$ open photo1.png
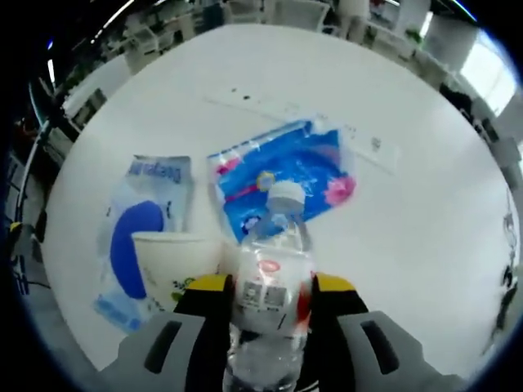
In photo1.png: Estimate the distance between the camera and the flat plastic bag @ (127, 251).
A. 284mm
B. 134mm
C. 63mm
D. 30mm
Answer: B
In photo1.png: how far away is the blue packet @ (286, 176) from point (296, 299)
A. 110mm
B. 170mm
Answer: A
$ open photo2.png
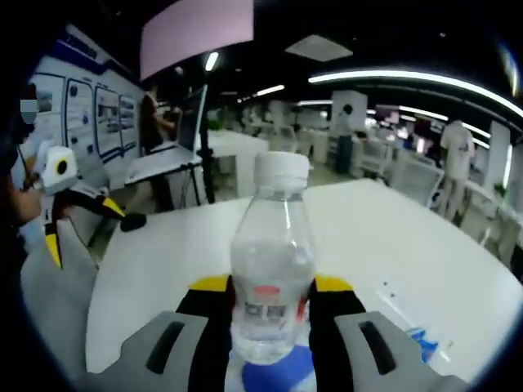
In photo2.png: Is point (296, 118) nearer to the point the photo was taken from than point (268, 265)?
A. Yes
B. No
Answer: B
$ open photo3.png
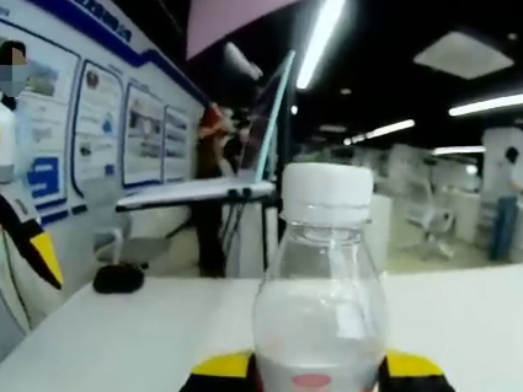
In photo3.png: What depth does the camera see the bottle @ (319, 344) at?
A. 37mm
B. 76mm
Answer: B
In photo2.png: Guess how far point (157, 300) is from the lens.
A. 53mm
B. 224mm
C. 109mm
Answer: B
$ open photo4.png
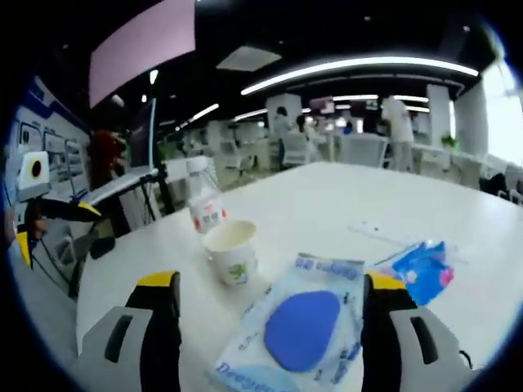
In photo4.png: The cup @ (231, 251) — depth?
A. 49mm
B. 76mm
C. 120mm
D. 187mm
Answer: D
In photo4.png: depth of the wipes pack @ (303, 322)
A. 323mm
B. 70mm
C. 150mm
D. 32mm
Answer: C
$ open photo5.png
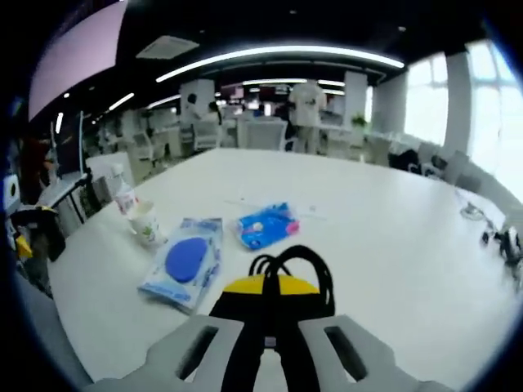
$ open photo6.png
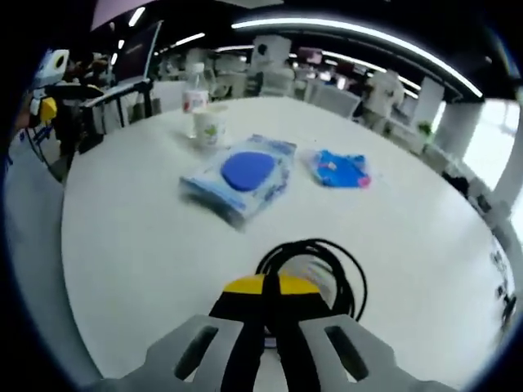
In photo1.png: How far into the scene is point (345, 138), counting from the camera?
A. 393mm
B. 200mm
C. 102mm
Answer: B
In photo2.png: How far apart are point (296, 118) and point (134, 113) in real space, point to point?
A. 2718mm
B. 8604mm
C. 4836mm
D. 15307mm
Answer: C
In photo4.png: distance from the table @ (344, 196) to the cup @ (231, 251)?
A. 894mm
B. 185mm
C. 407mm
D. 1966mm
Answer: C
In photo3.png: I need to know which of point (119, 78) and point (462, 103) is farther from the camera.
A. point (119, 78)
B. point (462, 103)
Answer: B
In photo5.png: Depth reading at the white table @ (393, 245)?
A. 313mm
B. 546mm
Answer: A
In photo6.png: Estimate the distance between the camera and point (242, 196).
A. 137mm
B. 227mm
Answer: B
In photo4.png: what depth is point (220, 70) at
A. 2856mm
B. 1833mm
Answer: A
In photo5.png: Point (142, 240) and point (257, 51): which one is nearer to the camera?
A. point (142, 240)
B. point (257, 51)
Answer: A
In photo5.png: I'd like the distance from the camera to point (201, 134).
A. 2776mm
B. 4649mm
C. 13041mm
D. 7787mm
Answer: A
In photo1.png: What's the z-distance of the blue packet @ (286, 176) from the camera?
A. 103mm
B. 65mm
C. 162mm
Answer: C
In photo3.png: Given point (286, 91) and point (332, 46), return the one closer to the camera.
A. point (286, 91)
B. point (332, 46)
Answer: A
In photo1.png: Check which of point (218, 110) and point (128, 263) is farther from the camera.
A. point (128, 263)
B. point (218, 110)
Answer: B
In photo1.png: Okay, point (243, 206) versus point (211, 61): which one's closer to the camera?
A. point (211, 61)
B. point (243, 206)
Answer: B
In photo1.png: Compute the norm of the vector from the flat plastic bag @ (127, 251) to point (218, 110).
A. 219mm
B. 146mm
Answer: A
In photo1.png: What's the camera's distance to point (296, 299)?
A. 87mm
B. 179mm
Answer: A
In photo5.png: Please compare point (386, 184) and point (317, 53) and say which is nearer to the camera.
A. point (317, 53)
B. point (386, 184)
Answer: B
